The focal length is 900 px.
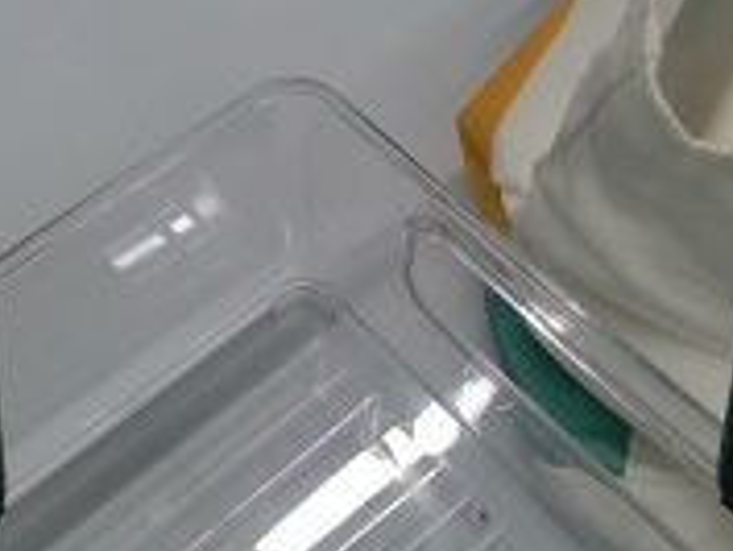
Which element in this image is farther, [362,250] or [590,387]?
[362,250]

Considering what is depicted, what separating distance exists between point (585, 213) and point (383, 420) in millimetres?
71

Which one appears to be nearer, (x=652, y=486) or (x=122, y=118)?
(x=652, y=486)

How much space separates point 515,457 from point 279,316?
6.8cm

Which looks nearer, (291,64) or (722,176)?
(722,176)

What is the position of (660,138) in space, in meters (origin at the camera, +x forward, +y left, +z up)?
(0.159, -0.049, 0.023)

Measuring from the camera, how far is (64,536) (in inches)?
7.89

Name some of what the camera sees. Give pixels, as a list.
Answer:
- clear plastic tray [262,155]

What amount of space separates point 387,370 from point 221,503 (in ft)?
0.172

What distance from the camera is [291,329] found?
0.231 meters

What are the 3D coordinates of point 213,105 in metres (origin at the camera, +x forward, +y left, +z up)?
(0.270, 0.047, 0.051)

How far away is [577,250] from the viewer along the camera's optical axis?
0.192m

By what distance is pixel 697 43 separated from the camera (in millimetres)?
240

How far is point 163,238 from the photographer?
246mm

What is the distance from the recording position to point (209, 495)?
20.7 centimetres

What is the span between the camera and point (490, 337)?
23.3 cm

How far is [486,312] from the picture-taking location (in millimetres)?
236

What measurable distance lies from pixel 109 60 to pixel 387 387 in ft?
0.459
